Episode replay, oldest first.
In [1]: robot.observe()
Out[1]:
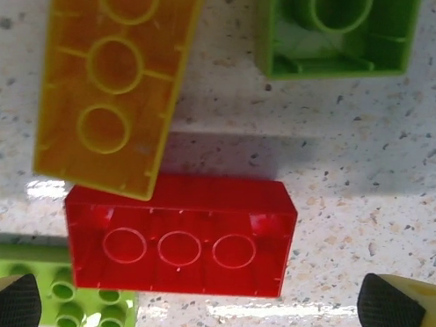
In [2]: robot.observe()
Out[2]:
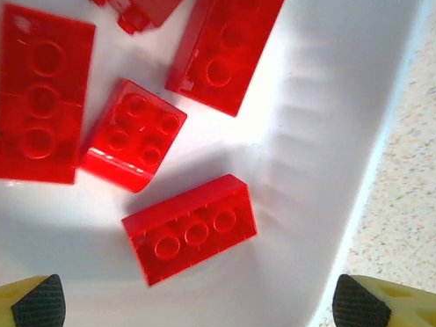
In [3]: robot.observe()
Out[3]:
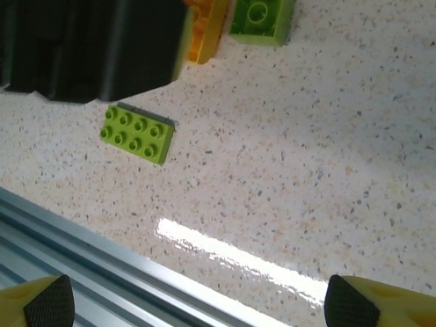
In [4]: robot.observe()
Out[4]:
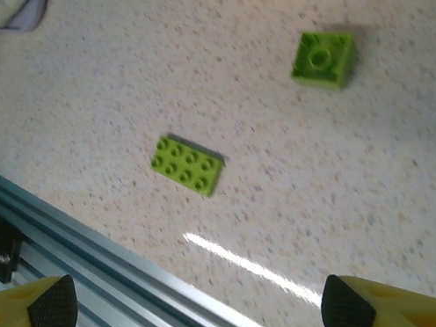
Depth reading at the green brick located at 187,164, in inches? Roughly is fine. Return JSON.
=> {"value_in": 11}
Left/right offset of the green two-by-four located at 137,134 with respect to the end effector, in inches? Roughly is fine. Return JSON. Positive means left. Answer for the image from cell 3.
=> {"left_in": 2}
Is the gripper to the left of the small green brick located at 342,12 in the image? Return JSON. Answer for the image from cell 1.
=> {"value": true}
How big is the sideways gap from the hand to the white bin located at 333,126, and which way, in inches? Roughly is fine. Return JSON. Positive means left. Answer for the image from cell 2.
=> {"left_in": -3}
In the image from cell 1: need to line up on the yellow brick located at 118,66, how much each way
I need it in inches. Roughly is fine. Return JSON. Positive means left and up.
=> {"left_in": 1, "up_in": 2}
